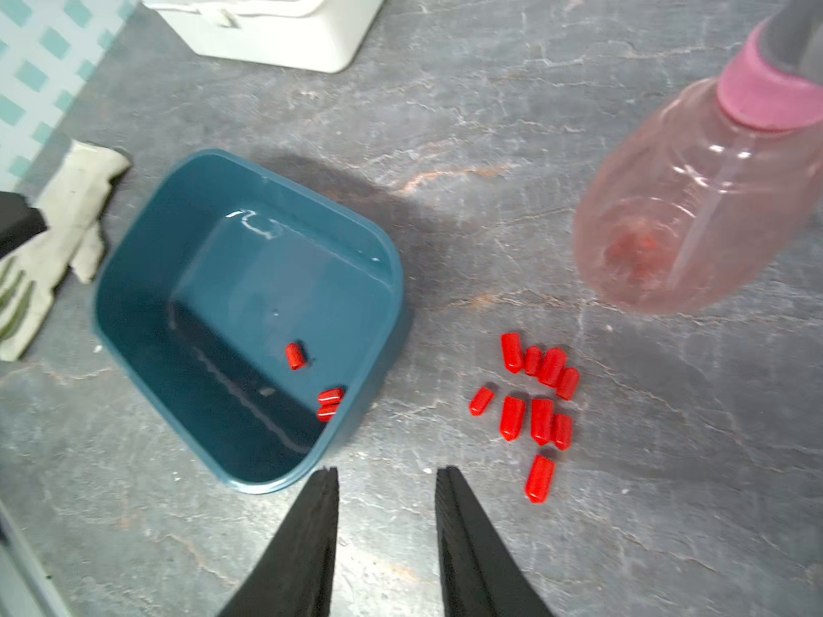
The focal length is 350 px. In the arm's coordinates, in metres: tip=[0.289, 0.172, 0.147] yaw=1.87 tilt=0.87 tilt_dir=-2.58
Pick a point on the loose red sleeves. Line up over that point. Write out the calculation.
Loose red sleeves: at (541, 420)
Going straight down, the gripper lands at: (450, 464)
Gap right in the image ≈ 0.056 m
Gap up in the image ≈ 0.025 m
Image right, in the arm's axes = (cos(yaw), sin(yaw)) = (cos(1.87), sin(1.87)) = (-0.295, 0.956)
Image up, in the arm's axes = (-sin(yaw), cos(yaw)) = (-0.956, -0.295)
Move = gap right × image right + gap up × image up = 0.056 × (-0.295, 0.956) + 0.025 × (-0.956, -0.295) = (-0.040, 0.046) m
New position = tip + move = (0.289, 0.172) + (-0.040, 0.046) = (0.249, 0.218) m
Length of the move = √((-0.040)² + 0.046²) = 0.061 m
Lined up before moving (within 0.02 m)? 0.061 ≥ 0.02, so no
